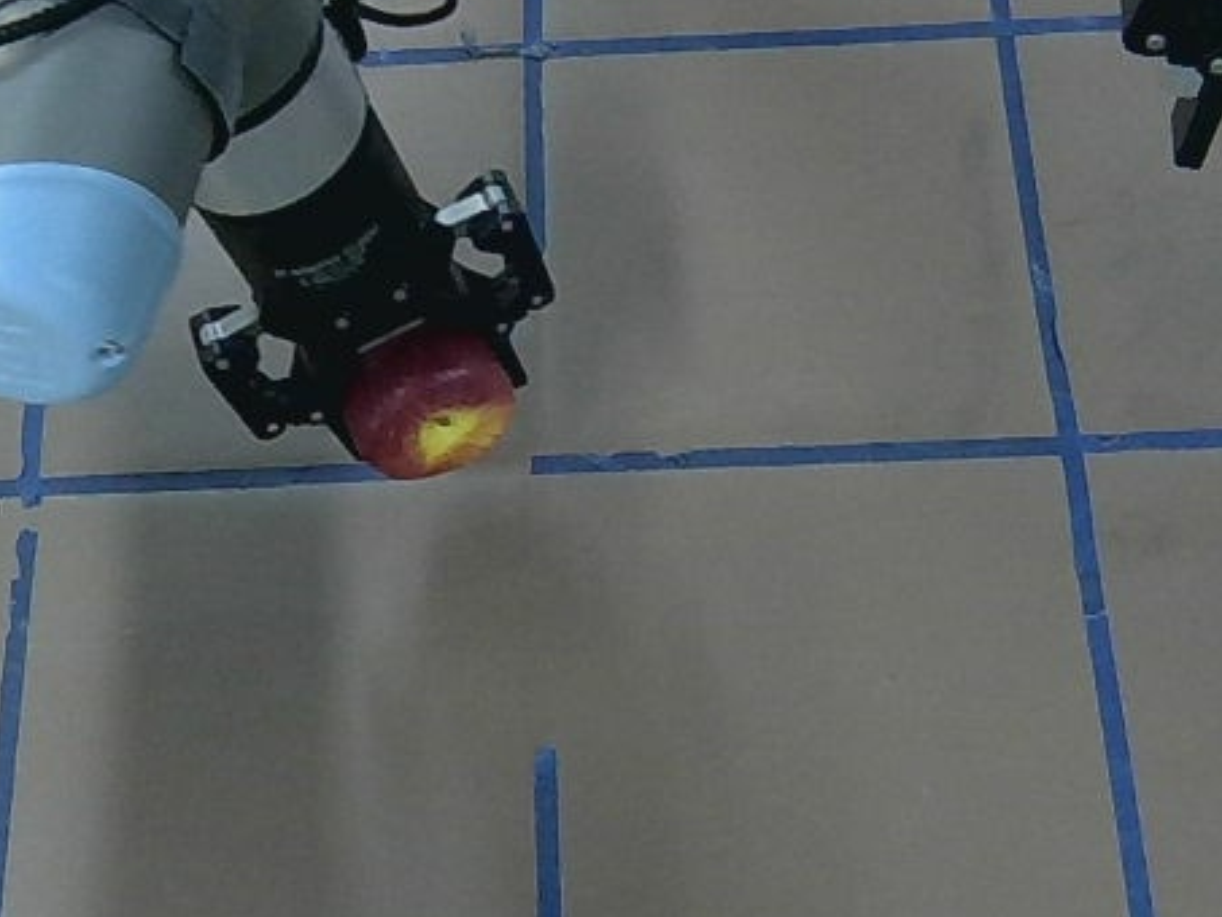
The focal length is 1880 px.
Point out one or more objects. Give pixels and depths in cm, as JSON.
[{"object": "red yellow apple", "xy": [430, 403], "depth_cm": 77.3}]
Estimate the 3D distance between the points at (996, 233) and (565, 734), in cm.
33.1
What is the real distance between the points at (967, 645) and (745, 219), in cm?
24.2
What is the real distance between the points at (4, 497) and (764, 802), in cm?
38.2
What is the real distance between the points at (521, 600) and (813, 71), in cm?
32.2
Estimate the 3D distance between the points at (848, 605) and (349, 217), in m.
0.307
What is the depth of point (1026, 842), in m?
0.799
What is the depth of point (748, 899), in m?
0.796
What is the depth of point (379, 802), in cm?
82.5
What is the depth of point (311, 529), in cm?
87.3
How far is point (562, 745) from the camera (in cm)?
82.8
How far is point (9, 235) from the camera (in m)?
0.506
